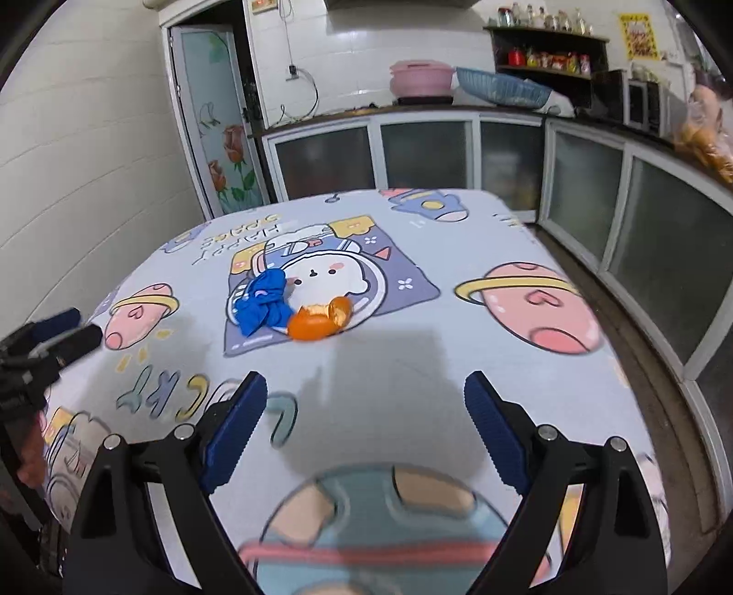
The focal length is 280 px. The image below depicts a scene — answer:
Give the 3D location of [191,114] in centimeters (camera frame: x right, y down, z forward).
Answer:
(-128.5, -134.3, 143.7)

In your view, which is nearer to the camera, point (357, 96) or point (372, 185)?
point (372, 185)

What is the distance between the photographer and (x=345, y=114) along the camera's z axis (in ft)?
3.34

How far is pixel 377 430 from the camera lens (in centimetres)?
18.7

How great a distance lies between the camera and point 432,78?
109.4 centimetres

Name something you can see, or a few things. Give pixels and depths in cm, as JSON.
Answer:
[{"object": "wrapper", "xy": [264, 302], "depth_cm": 29.0}, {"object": "door", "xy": [216, 123], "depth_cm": 166.1}, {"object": "peel", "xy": [319, 320], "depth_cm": 26.2}]

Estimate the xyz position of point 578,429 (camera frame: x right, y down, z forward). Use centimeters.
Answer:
(16.1, 10.0, 15.1)

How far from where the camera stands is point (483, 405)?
3.58 inches

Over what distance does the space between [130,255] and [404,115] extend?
5.007 feet

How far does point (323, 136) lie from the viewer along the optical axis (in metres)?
1.09

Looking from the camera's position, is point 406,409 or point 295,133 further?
point 295,133

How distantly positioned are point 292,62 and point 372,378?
1858 millimetres

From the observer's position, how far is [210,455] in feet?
0.20

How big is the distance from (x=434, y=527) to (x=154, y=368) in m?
0.33

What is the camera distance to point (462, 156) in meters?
1.14

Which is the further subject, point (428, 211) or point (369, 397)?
point (428, 211)

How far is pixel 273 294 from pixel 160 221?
164.6 centimetres

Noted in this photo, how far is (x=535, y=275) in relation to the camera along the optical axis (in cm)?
30.0
